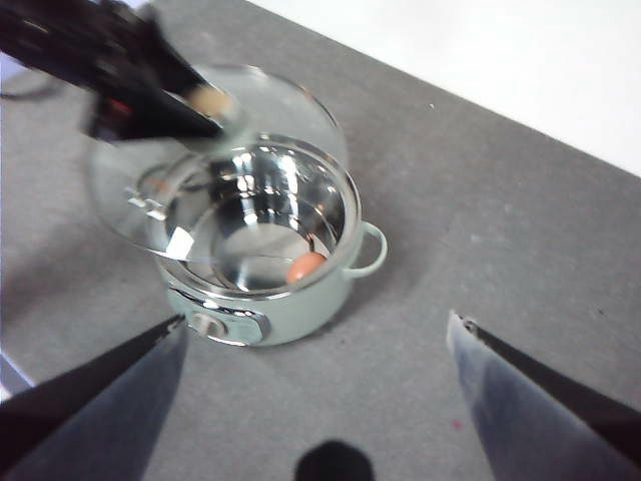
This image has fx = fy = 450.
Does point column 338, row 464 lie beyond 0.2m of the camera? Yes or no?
Yes
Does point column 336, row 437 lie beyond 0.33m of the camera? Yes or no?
Yes
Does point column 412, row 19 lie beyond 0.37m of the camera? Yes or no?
Yes
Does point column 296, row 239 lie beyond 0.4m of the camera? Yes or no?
Yes
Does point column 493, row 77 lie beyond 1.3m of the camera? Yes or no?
No
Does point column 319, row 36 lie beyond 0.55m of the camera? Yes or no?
Yes
